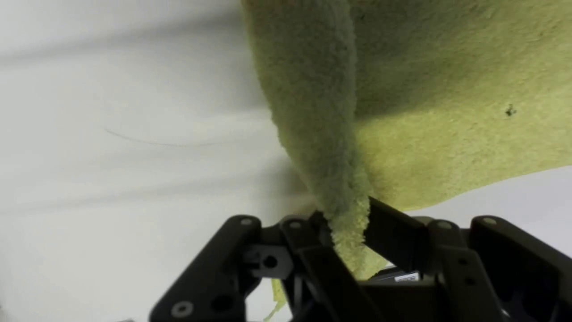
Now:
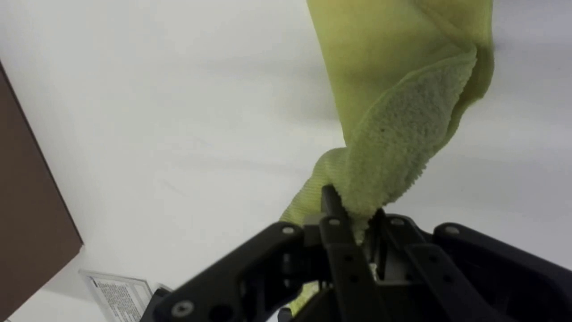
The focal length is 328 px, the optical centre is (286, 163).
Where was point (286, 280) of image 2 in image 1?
on the gripper
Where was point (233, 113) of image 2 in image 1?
out of view
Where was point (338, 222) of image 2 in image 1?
on the gripper
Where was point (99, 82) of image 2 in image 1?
out of view
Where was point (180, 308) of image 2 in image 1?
on the gripper
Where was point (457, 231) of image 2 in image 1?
on the gripper
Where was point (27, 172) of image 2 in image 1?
out of view
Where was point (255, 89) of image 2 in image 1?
out of view
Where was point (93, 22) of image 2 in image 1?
out of view
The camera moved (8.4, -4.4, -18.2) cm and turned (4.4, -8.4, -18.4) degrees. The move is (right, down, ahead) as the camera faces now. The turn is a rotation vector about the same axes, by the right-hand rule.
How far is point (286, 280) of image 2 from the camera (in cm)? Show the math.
Same point in image 1: it moves with the camera, so can't triangulate
Depth ≈ 12.2 cm
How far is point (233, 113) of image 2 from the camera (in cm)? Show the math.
Same point in image 1: out of view, so can't triangulate
Depth ≈ 31.7 cm
